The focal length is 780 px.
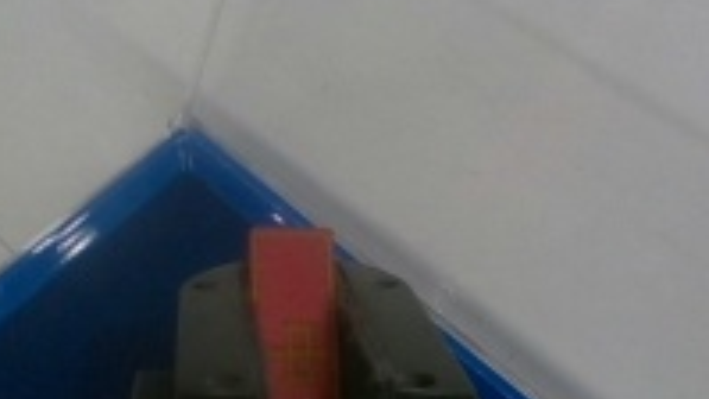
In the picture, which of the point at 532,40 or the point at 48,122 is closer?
the point at 48,122

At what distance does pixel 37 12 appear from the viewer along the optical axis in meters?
0.205

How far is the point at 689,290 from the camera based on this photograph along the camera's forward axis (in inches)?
7.32

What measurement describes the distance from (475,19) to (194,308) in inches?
6.00

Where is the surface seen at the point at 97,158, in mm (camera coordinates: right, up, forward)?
(-62, 10, 182)

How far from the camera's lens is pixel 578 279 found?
7.21 inches

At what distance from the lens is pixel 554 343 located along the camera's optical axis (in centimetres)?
17.3

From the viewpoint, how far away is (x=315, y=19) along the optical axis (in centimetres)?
21.6

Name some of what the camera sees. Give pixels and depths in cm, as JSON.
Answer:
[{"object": "shallow blue tray", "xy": [55, 340], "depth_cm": 14.0}]

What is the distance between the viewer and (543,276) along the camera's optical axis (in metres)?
0.182

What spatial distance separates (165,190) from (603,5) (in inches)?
5.41

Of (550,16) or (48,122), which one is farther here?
(550,16)

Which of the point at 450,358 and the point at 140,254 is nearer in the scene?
the point at 450,358

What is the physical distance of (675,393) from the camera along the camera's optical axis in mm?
172

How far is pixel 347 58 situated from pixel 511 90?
4.2 centimetres

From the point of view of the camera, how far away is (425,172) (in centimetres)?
19.3

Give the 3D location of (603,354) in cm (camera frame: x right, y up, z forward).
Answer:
(5.2, -3.4, 17.4)

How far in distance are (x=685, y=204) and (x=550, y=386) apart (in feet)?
0.199
